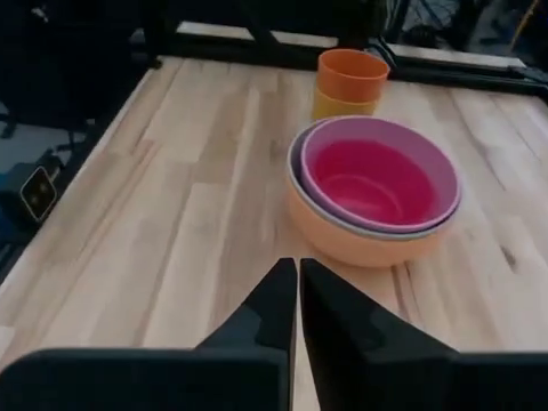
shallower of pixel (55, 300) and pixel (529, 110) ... pixel (55, 300)
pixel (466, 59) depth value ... 80.1 centimeters
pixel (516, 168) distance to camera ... 53.4 centimeters
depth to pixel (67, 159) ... 45.3 centimeters
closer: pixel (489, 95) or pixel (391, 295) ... pixel (391, 295)
